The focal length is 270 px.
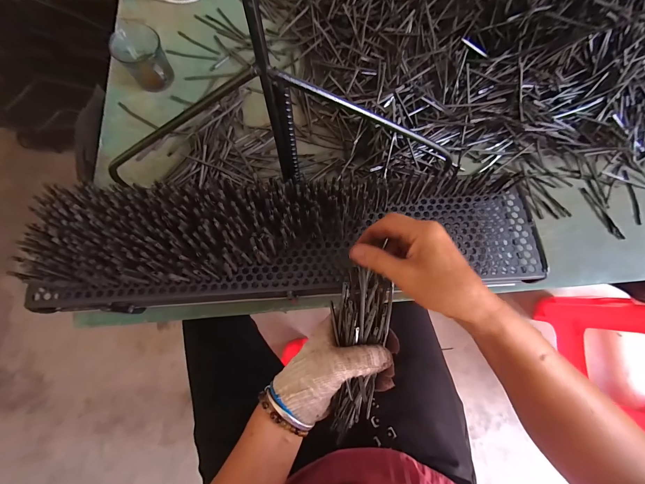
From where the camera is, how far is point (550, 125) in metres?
0.45

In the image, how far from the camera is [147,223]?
0.30m

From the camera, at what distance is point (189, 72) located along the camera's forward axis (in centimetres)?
50.8

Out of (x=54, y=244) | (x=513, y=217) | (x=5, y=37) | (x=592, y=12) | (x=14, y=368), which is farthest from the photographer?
(x=14, y=368)

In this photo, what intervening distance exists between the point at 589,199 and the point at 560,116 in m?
0.14

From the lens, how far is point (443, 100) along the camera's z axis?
1.532 feet

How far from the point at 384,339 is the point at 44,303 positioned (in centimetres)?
38.8

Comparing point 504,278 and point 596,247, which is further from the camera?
point 596,247

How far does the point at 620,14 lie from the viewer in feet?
1.29

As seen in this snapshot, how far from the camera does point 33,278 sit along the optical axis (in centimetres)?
28.7

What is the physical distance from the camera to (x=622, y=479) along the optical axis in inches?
8.42

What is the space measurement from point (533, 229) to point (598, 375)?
1110mm

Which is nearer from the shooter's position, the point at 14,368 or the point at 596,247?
the point at 596,247

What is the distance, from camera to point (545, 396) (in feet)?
0.75

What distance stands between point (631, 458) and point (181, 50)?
2.612 feet

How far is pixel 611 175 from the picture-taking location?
0.46 metres

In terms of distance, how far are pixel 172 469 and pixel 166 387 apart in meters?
0.26

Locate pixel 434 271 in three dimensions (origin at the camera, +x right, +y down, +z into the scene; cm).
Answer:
(9.2, 2.5, 22.5)

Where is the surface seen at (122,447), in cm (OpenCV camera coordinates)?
(-63.7, 65.5, 86.9)

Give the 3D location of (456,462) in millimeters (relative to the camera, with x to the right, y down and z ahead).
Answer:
(177, 293, 362)

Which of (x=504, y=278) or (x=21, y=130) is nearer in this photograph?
(x=504, y=278)

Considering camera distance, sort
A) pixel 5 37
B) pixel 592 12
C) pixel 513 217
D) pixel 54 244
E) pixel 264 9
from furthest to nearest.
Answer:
pixel 5 37 → pixel 264 9 → pixel 592 12 → pixel 513 217 → pixel 54 244

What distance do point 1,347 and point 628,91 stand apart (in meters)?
1.72
